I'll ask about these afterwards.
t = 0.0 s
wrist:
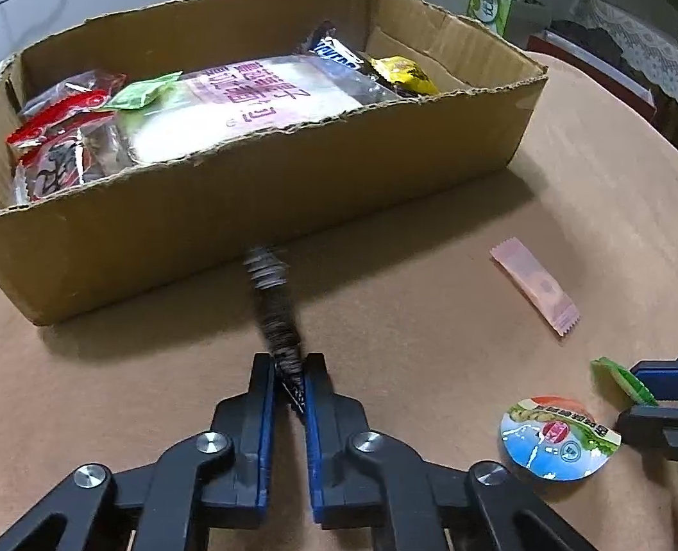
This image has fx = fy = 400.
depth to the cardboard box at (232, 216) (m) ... 0.123
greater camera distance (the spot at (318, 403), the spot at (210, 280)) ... spot at (210, 280)
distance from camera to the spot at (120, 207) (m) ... 0.093
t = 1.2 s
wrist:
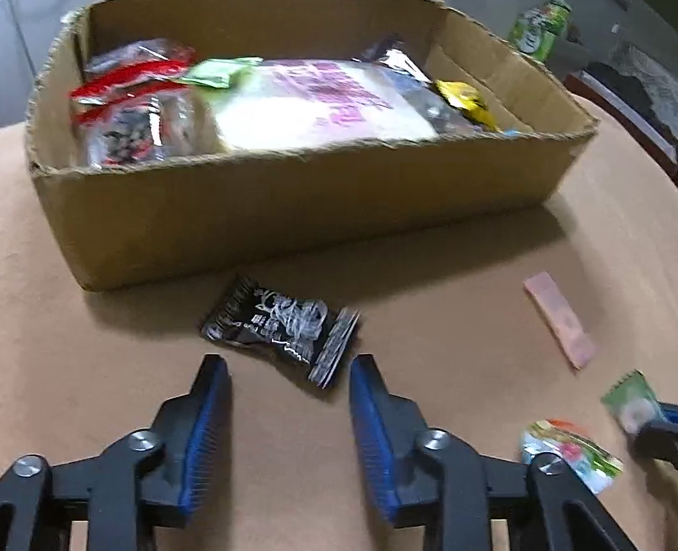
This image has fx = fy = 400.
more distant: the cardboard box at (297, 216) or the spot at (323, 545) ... cardboard box at (297, 216)
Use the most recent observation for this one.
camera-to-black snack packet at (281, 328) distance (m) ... 0.131
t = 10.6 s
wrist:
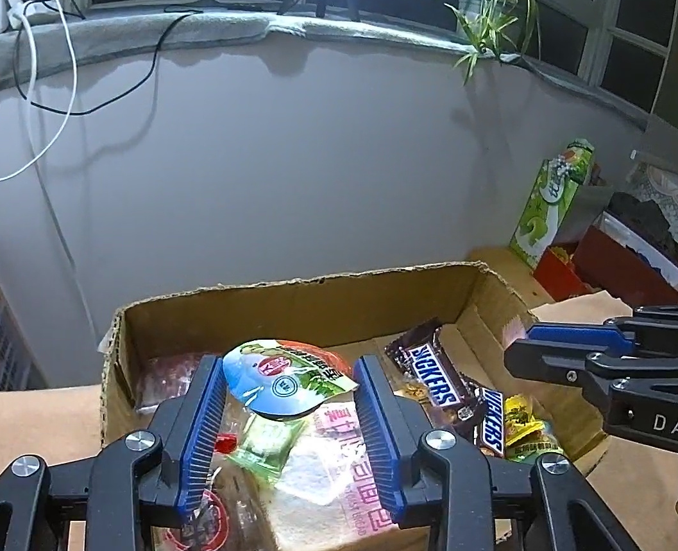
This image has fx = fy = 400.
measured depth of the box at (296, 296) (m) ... 0.238
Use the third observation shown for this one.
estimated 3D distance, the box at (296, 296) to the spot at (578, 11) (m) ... 2.081
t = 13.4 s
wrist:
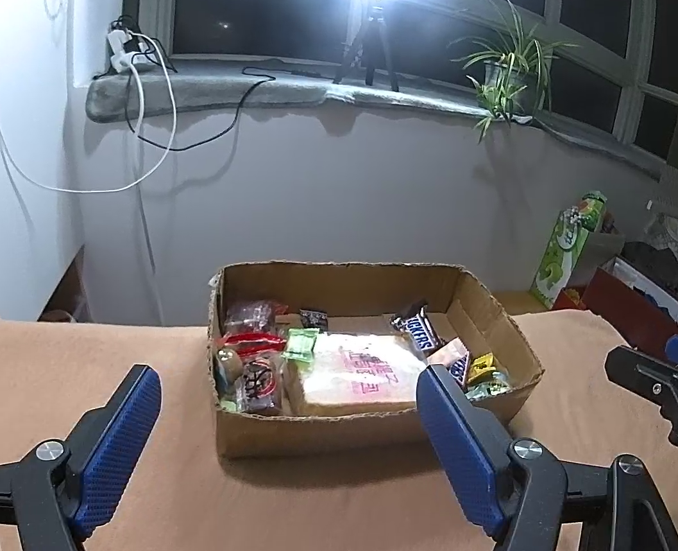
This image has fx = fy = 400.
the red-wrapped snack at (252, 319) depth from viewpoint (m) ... 0.315
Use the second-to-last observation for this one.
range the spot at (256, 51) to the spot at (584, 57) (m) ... 1.969
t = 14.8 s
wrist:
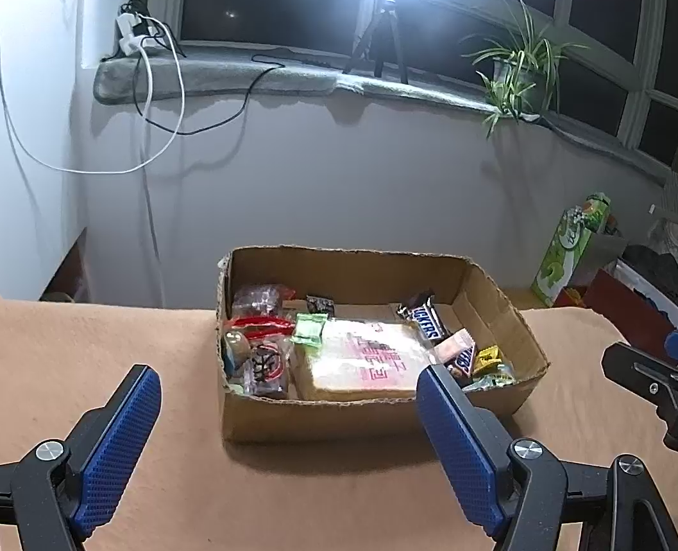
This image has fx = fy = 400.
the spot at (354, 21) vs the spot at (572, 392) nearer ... spot at (572, 392)
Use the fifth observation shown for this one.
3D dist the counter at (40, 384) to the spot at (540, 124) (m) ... 0.957
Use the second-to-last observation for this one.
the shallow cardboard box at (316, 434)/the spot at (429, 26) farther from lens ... spot at (429, 26)
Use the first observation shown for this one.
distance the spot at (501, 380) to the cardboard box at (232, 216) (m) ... 0.111
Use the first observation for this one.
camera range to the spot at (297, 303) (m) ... 0.144
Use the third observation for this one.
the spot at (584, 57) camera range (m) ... 1.544
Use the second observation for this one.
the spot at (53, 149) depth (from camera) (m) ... 0.104
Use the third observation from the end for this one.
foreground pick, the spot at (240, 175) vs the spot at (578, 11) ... spot at (240, 175)
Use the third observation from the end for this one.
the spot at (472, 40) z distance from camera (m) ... 0.500
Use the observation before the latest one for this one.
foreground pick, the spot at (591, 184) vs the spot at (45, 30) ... spot at (45, 30)
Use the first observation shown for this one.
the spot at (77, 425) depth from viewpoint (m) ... 0.103
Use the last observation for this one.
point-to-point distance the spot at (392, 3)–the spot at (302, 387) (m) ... 0.723
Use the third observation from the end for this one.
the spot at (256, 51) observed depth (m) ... 0.467
